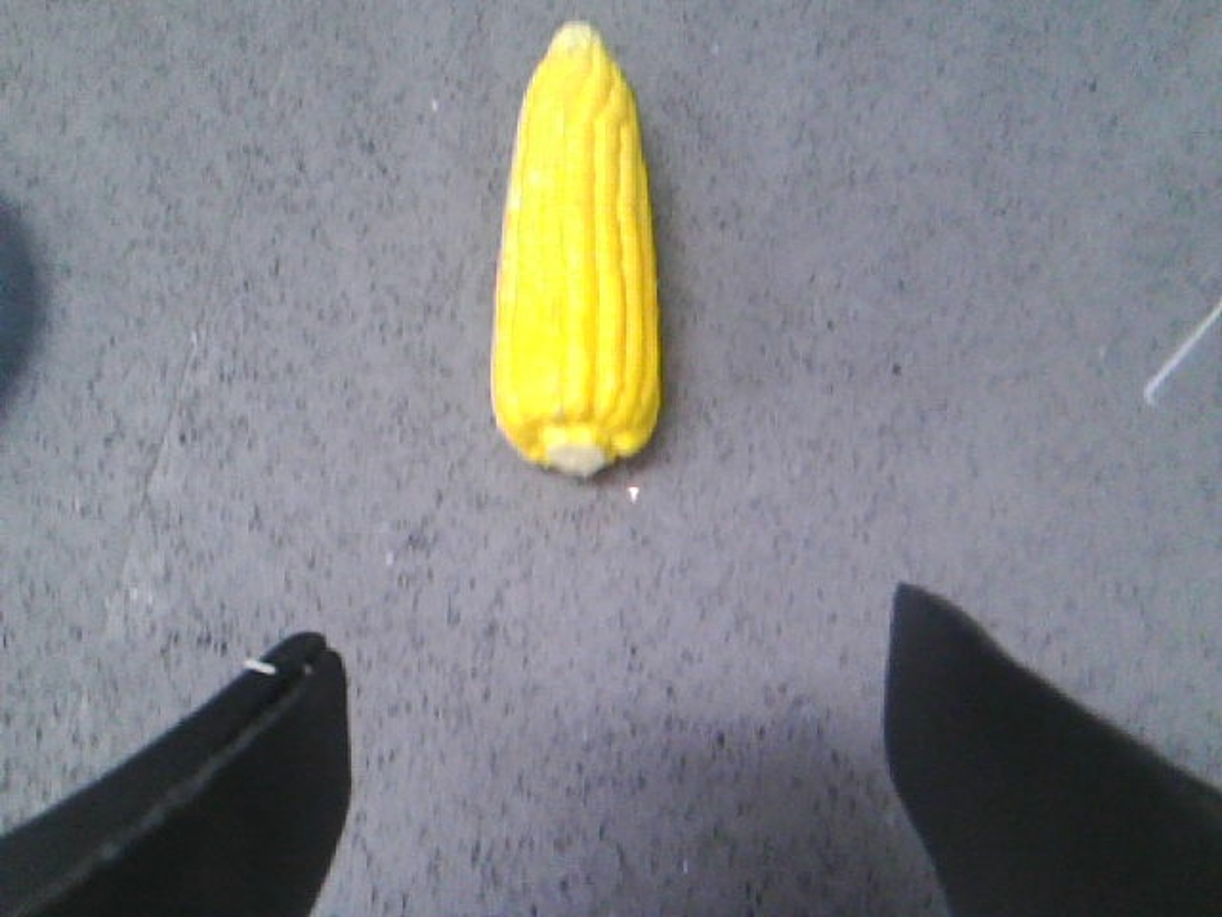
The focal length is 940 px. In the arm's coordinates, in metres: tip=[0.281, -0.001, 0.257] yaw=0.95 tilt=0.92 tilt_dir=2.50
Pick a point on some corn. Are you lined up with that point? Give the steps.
Corn: pixel (575, 335)
Going straight down, the gripper lands at: (616, 870)
Error right in the picture ≈ -0.010 m
Error up in the picture ≈ 0.134 m
Picture right, in the arm's axes = (cos(yaw), sin(yaw)) = (cos(0.95), sin(0.95)) = (0.582, 0.813)
Picture up, in the arm's axes = (-sin(yaw), cos(yaw)) = (-0.813, 0.582)
Move = error right × picture right + error up × picture up = -0.010 × (0.582, 0.813) + 0.134 × (-0.813, 0.582) = (-0.115, 0.070) m
Goal = tip + move = (0.281, -0.001) + (-0.115, 0.070) = (0.166, 0.069) m
Distance to move = √((-0.115)² + 0.070²) = 0.135 m
Lined up (within 0.02 m)? 0.135 ≥ 0.02, so no
